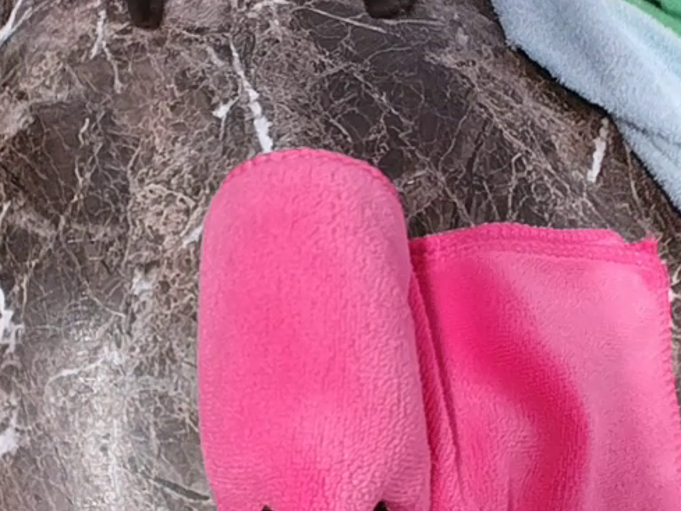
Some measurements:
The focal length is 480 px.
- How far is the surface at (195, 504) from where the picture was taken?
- 117 millimetres
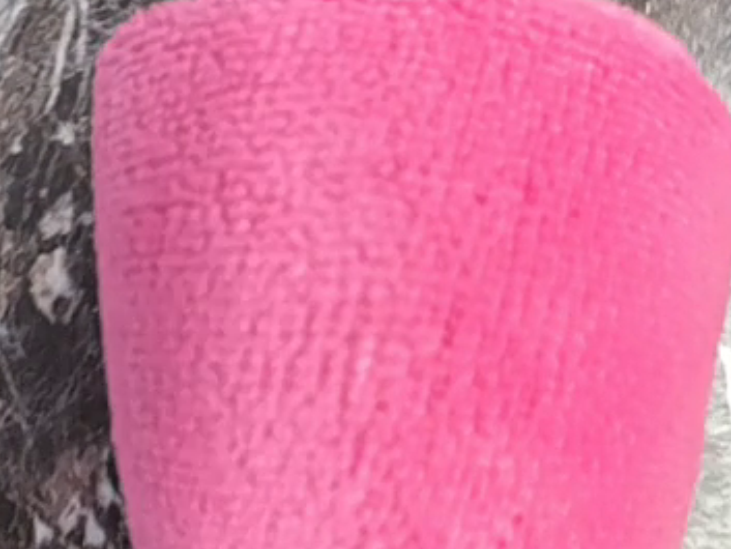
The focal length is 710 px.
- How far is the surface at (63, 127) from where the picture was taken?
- 154 millimetres
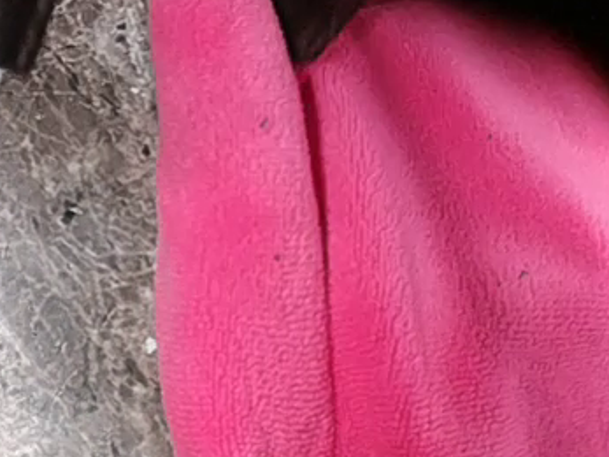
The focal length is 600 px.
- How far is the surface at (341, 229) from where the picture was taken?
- 110 millimetres
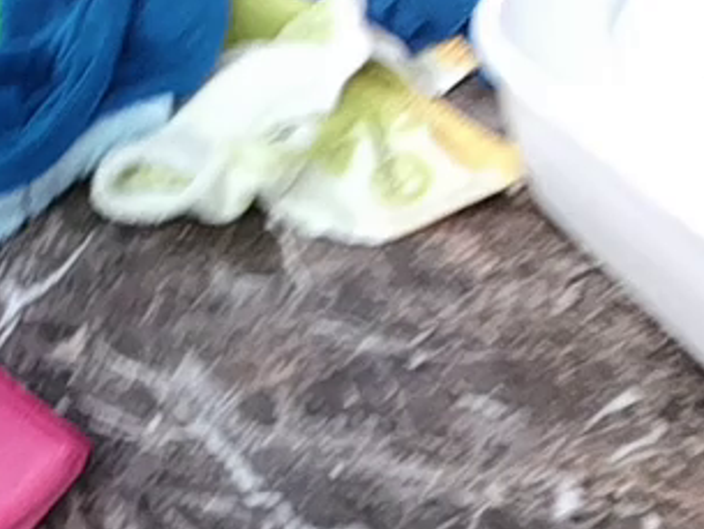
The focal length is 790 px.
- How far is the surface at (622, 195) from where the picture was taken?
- 273 millimetres
